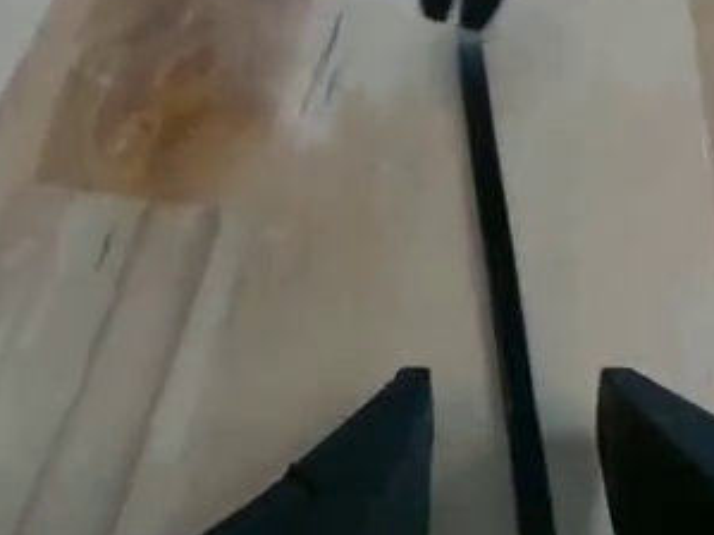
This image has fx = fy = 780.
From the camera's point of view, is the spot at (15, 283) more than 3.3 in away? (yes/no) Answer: Yes
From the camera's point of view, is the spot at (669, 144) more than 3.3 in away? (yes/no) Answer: Yes
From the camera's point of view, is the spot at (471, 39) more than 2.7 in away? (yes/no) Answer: Yes
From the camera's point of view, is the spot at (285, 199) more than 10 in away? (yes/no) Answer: No
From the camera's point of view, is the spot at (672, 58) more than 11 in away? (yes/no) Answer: No
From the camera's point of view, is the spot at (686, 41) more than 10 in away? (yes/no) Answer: No
